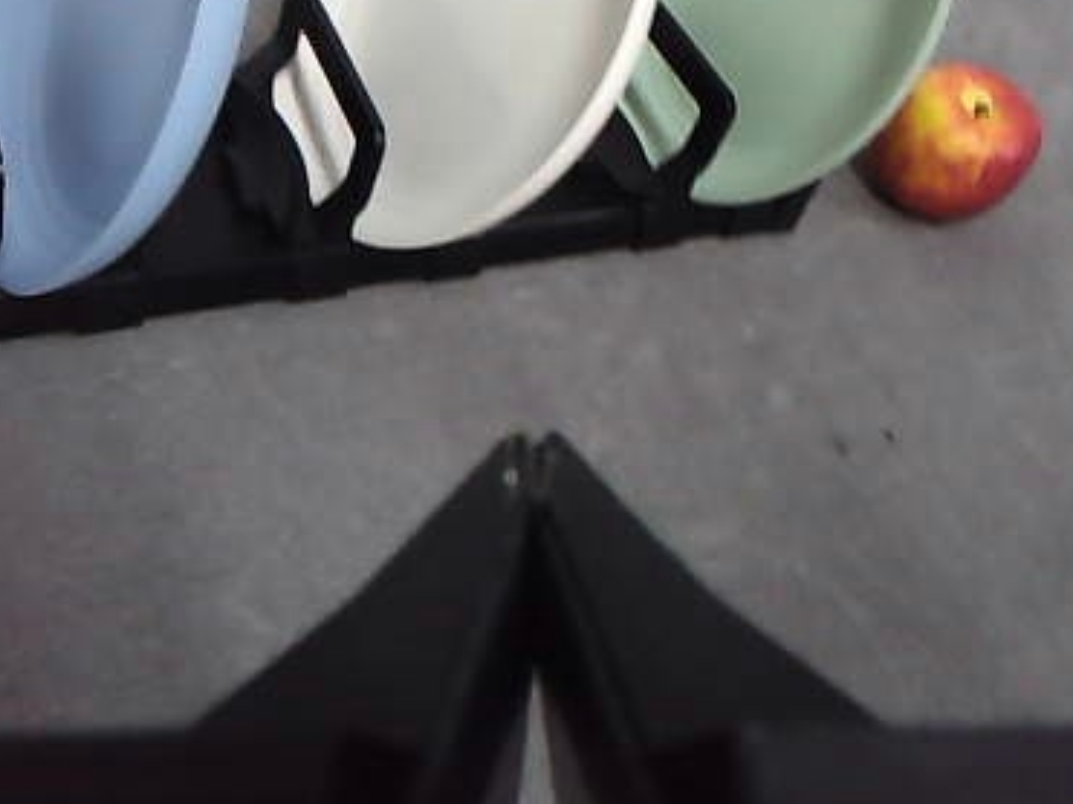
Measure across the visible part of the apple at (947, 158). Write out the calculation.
Physical size ≈ 7.7 cm
Edges: (908, 209), (1008, 81)
Apparent size = √((1008 - 908)² + (209 - 81)²) = 162 px
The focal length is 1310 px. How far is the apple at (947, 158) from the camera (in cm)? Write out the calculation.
Depth = focal length × physical size / apparent size = 1310 × 7.7 / 162 = 62.3 cm
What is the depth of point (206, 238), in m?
0.506
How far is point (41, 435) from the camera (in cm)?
43.4
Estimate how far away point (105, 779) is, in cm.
5.5
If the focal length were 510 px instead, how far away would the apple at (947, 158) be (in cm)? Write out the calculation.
Depth = focal length × physical size / apparent size = 510 × 7.7 / 162 = 24.2 cm
